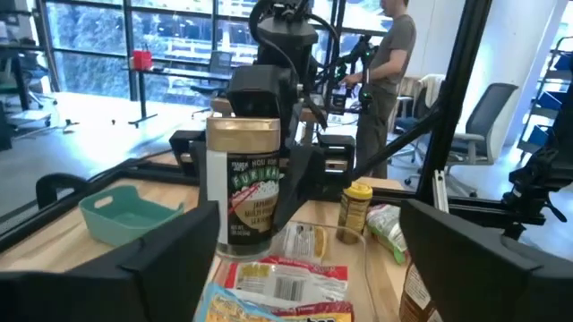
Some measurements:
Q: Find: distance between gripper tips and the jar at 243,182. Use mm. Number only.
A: 112
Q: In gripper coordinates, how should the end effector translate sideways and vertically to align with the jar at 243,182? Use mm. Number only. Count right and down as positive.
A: [-43, 31]
